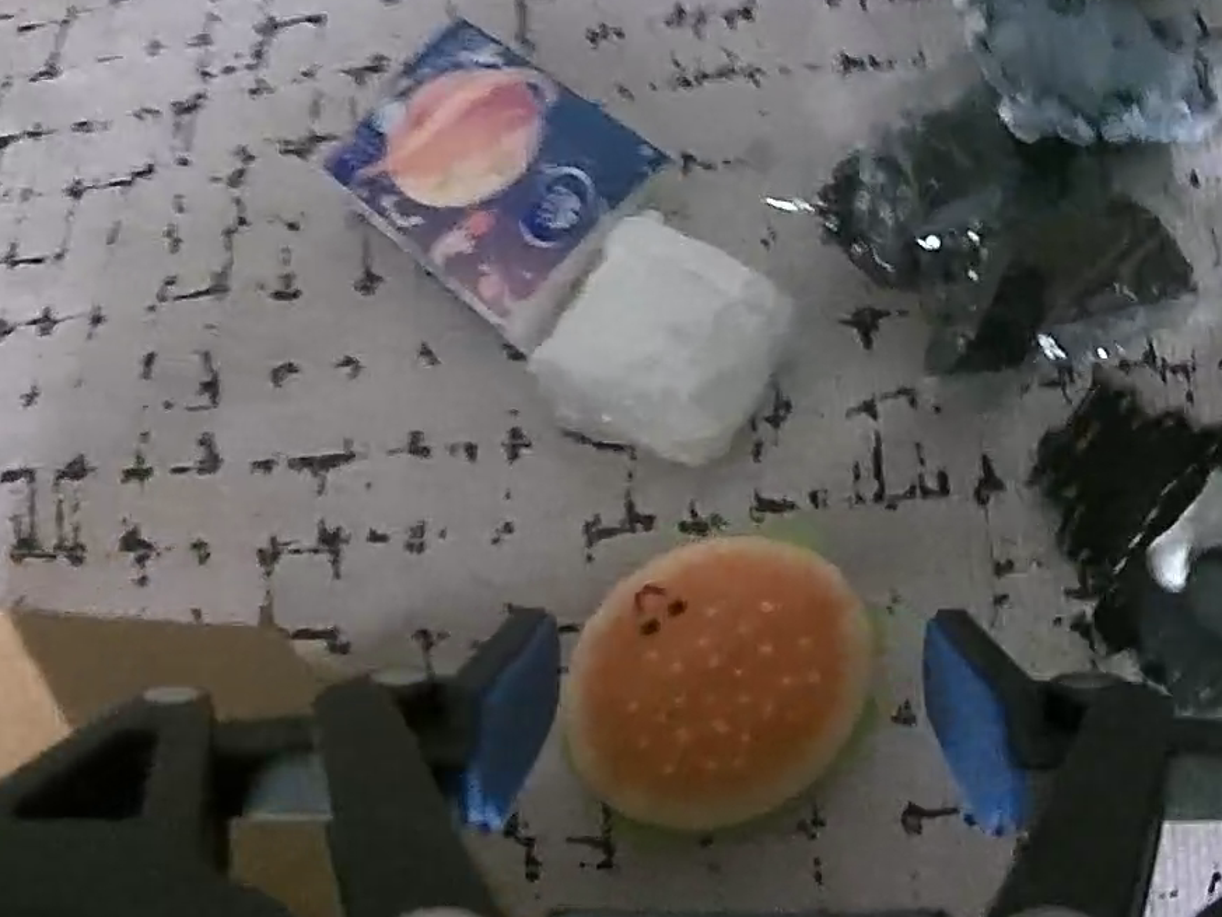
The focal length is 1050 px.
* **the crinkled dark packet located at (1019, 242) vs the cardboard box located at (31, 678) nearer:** the cardboard box
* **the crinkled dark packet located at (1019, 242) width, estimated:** 62 mm
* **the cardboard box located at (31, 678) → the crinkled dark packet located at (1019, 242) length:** 182 mm
